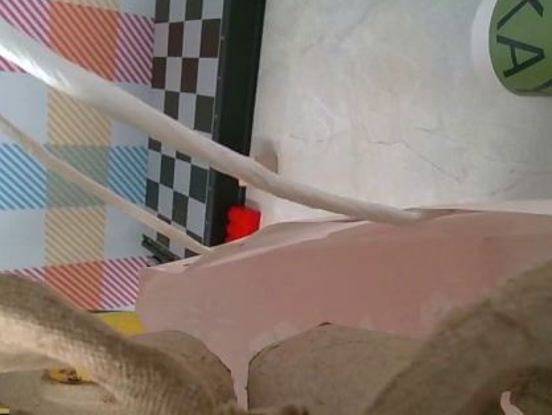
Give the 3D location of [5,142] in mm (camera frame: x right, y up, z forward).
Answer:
(-334, 81, 624)

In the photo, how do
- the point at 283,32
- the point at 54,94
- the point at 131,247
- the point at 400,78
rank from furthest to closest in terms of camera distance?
the point at 131,247 → the point at 54,94 → the point at 283,32 → the point at 400,78

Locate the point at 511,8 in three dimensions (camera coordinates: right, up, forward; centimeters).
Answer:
(12.3, 10.4, 29.0)

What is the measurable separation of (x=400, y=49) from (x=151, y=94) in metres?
0.368

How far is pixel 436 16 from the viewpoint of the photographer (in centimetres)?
40.1

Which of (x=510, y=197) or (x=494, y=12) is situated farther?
(x=510, y=197)

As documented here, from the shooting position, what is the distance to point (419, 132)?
1.363 feet

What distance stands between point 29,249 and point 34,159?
0.124 m

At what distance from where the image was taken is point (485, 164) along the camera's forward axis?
14.74 inches

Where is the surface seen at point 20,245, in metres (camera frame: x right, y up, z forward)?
(-0.343, -0.050, 0.669)

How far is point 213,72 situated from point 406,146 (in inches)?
9.47

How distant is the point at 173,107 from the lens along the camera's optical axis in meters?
0.640

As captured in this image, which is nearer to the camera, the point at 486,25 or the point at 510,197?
the point at 486,25

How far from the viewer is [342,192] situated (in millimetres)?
479

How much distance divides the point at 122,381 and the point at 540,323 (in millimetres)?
50

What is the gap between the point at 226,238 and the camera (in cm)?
59.5

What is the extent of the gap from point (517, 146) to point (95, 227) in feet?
1.857

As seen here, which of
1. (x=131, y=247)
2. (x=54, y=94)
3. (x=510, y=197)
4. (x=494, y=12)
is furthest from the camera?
(x=131, y=247)

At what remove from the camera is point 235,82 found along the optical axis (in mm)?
559

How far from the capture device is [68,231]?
70.6 centimetres

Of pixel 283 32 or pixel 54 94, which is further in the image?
pixel 54 94

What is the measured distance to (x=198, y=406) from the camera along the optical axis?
0.062 meters
